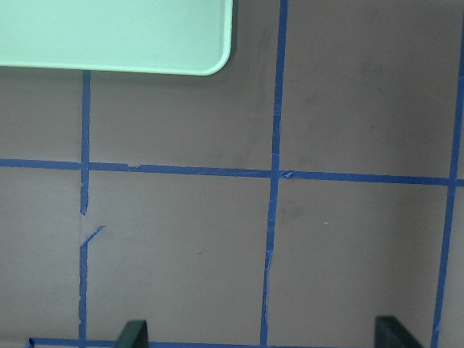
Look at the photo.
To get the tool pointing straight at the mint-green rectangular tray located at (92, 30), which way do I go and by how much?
Left 7.2 inches, up 8.8 inches.
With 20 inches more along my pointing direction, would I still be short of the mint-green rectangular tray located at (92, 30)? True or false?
False.
